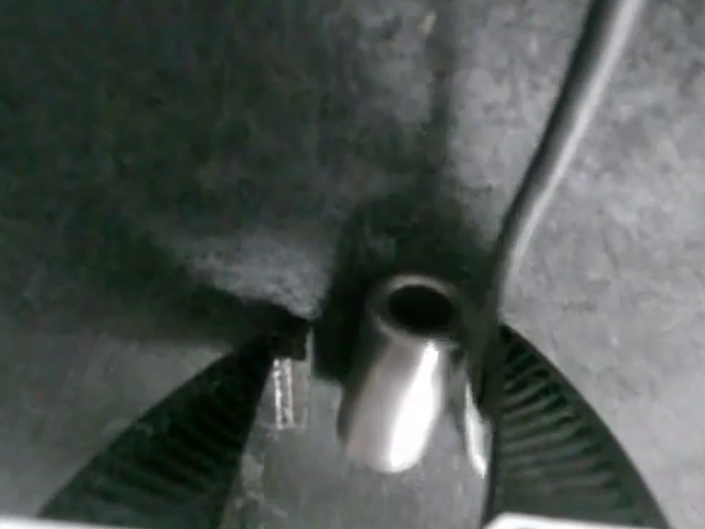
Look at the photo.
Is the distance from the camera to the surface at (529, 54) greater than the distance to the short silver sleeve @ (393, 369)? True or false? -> false
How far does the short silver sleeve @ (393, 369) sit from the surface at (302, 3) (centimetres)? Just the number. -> 6.2
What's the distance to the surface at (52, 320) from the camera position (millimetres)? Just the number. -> 125
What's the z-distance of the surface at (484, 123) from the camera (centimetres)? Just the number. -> 10.3
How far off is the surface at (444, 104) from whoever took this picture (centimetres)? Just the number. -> 10.0
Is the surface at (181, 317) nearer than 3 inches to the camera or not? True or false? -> false
